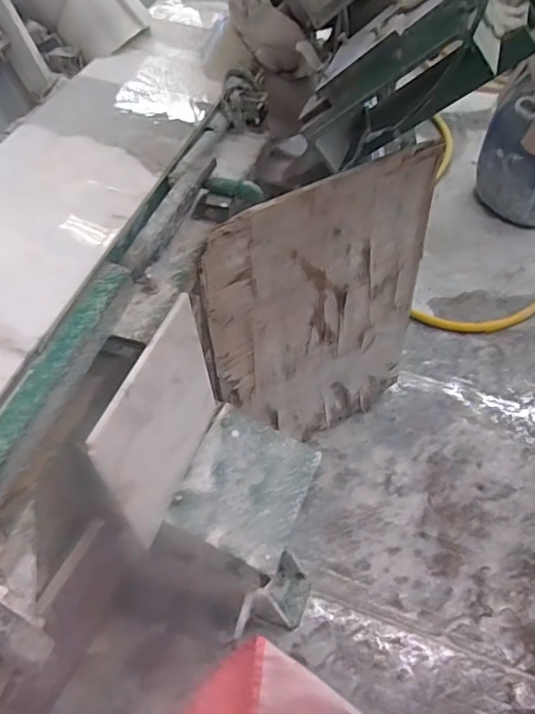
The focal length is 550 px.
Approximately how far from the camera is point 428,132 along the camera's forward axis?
2477 mm

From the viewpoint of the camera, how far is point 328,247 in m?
1.058

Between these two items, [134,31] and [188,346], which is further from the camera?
[134,31]

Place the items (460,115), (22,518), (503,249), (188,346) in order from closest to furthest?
(22,518) < (188,346) < (503,249) < (460,115)

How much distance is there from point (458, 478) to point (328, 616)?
19.75 inches

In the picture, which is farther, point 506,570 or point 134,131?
point 506,570

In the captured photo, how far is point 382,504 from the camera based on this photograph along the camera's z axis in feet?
4.533

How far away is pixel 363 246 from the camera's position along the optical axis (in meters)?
1.114

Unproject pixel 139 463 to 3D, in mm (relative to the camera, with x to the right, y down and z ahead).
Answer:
(-194, 160, 832)

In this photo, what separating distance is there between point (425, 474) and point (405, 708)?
0.527 m

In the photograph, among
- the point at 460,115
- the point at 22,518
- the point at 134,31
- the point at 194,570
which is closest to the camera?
the point at 22,518

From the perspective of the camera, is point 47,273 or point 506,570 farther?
point 506,570

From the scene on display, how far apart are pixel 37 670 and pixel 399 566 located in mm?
799

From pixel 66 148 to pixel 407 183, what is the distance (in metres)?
0.637

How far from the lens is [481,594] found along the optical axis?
128.4 centimetres

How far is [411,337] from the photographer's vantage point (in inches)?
69.17

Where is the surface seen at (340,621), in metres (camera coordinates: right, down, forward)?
(0.165, 0.595, 1.249)

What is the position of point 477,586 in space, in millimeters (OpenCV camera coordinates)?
(487, 533, 1290)

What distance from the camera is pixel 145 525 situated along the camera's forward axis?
0.893 m

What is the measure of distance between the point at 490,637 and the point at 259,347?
84.4 cm

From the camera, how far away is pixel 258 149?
1092 millimetres

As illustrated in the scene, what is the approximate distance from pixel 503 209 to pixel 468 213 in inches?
4.94

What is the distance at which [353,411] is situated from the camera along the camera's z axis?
151.4 centimetres
